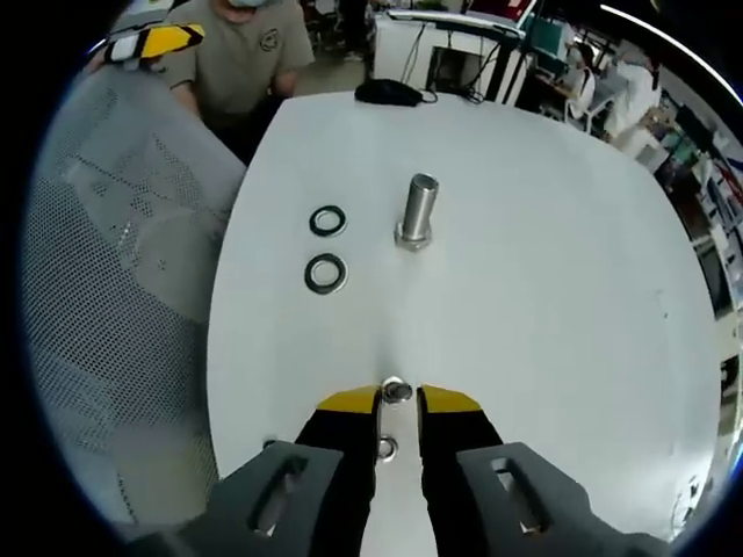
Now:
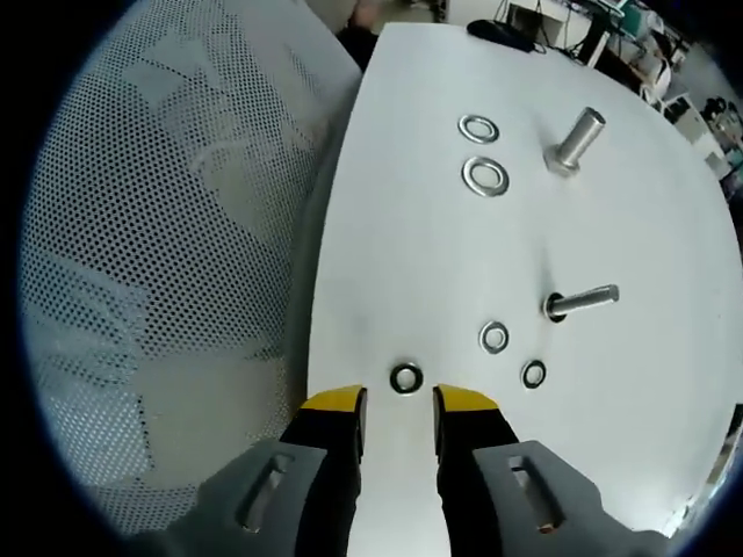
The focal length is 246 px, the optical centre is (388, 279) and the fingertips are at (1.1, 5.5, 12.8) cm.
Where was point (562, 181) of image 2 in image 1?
[412, 255]
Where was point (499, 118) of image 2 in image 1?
[351, 201]
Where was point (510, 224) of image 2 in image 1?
[341, 320]
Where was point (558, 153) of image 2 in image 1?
[404, 228]
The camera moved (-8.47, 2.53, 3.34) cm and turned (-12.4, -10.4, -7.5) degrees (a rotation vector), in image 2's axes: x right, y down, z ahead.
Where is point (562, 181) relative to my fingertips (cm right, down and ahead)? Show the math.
Match in image 1: (412, 255)
Lens distortion: too large to triangulate
Depth ~ 15.7 cm
Right of the camera ~ 14.7 cm
Down from the camera ~ -8.2 cm
Offset = (right, down, depth) - fingertips = (14.7, -8.2, 15.7) - (1.1, 5.5, 12.8) = (13.6, -13.7, 2.9) cm
Would the fingertips close on that exact spot? no
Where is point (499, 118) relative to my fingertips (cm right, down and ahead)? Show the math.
Match in image 1: (351, 201)
Lens distortion: too large to triangulate
Depth ~ 17.5 cm
Right of the camera ~ 10.3 cm
Down from the camera ~ -14.9 cm
Offset = (right, down, depth) - fingertips = (10.3, -14.9, 17.5) - (1.1, 5.5, 12.8) = (9.2, -20.4, 4.7) cm
Would the fingertips close on that exact spot? no
